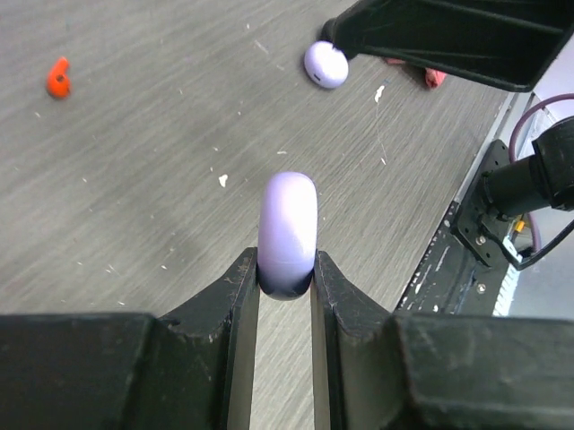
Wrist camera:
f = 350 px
- object length the lilac earbud at pixel (288,219): 4.4 cm
- the lilac earbud at pixel (288,219) grasp width: 1.9 cm
